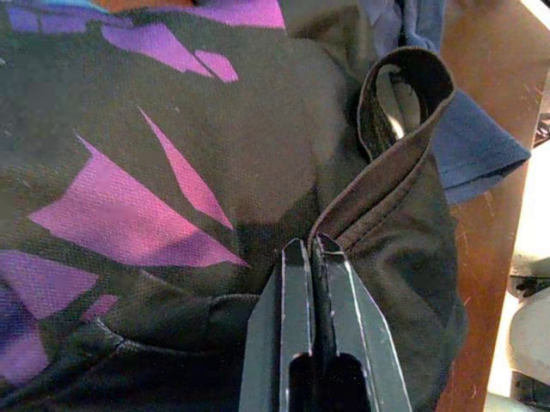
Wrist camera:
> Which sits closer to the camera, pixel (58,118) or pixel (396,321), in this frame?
Pixel (58,118)
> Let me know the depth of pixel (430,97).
14.5 cm
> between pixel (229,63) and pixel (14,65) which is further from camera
Pixel (229,63)
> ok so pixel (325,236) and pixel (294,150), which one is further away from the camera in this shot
Pixel (294,150)
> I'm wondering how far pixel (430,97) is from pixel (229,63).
8.5 cm
